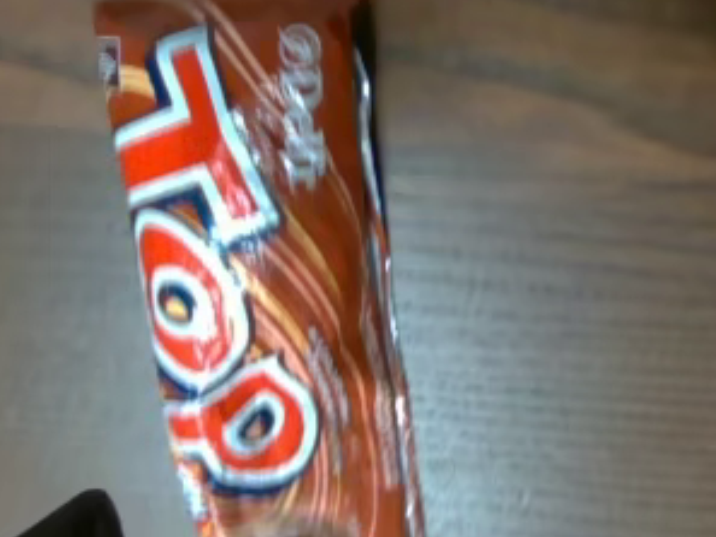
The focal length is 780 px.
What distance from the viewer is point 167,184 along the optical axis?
0.412ft

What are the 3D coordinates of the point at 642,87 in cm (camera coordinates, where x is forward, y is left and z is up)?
(13.7, -5.1, 3.2)

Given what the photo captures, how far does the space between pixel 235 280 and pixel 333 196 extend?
2.1 cm

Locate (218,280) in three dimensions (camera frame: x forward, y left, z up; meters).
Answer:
(0.129, 0.022, -0.002)

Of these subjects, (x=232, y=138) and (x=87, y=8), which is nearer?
(x=232, y=138)

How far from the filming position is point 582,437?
6.59 inches

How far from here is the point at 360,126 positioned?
132 millimetres

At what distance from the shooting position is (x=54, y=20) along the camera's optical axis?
0.147 metres

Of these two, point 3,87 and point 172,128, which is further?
point 3,87

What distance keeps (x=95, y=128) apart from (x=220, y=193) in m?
0.045

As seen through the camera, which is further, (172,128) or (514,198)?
(514,198)

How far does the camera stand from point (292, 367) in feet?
0.443

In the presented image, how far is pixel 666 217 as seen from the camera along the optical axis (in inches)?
5.74

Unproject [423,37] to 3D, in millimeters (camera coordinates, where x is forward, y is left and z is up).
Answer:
(139, -12, 41)

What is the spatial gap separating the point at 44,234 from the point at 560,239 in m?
0.105

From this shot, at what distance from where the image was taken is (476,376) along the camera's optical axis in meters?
0.165

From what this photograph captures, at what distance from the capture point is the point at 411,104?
14.4cm

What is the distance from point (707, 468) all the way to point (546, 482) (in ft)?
0.115

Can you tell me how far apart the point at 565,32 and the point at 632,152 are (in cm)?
2.6

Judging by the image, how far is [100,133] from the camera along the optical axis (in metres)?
0.155
